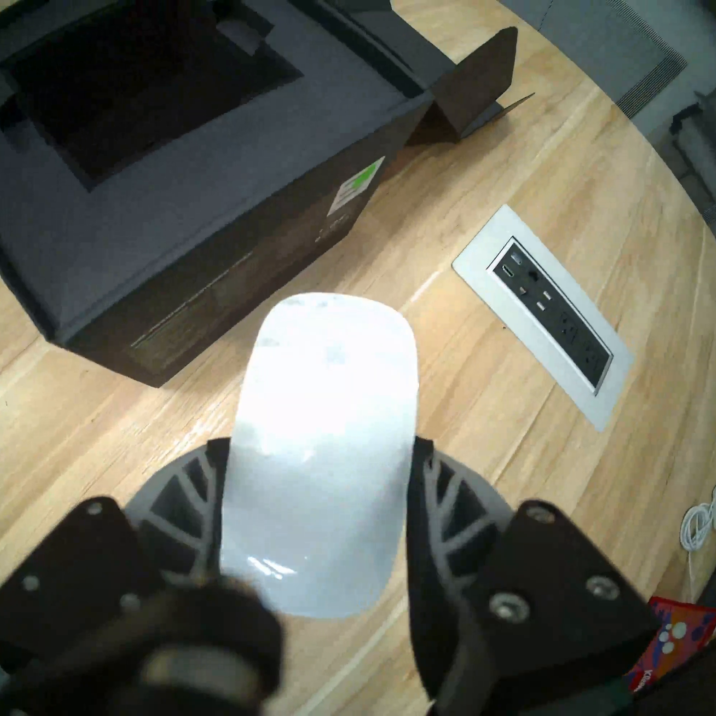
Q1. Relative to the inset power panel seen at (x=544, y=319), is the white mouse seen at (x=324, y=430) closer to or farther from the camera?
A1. closer

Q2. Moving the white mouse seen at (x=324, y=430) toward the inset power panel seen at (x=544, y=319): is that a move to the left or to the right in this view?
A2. right

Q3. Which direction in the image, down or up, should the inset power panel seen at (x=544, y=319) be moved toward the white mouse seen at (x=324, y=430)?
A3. down

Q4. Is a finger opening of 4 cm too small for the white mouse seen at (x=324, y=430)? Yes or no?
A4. yes

